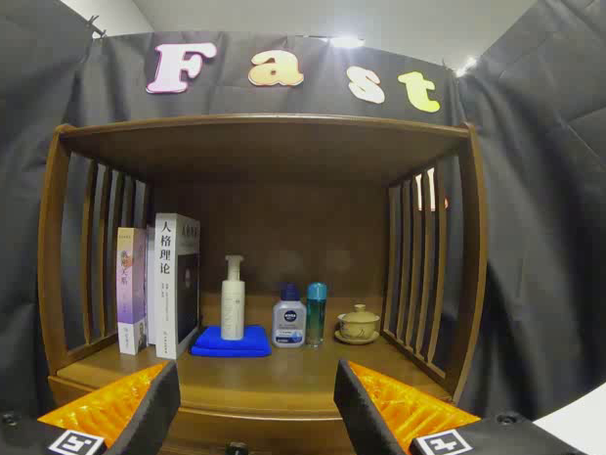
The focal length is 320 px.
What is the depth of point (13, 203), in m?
0.76
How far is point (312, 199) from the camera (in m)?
0.68
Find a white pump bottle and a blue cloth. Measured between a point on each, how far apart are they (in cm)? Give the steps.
White pump bottle: at (232, 287), depth ~ 57.6 cm
Blue cloth: at (210, 345), depth ~ 50.8 cm
Difference in the image plane ~ 11.0 cm
Depth difference = 57.6 - 50.8 = 6.8 cm
Distance = sqrt(difference in the image plane**2 + depth difference**2) = sqrt(11.0**2 + 6.8**2) = 12.9 cm
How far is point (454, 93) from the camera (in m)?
1.47
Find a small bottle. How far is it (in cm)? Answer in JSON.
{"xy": [315, 331], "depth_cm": 57.2}
